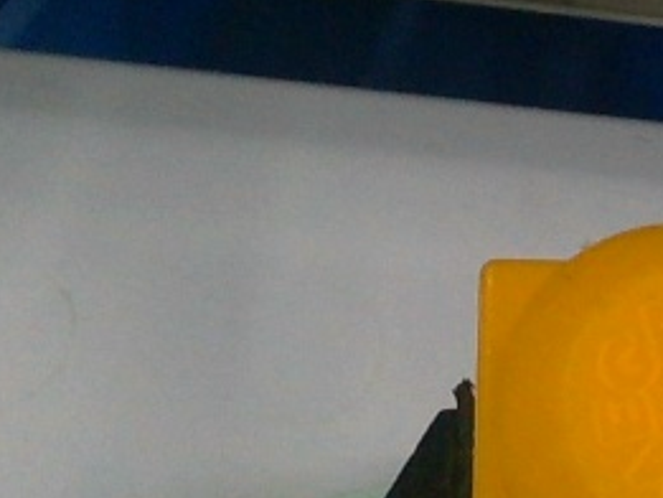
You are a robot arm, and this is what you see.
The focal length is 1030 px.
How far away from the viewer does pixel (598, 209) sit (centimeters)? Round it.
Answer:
Pixel (598, 209) sits about 36 cm away.
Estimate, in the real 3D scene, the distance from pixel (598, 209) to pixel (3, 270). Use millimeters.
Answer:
About 198 mm.
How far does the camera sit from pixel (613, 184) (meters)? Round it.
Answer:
It's roughly 0.37 m from the lens.
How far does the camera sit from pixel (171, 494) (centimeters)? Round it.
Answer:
31 cm, roughly.
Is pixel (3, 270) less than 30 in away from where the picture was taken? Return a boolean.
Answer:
true
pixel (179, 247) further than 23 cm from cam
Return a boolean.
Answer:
true
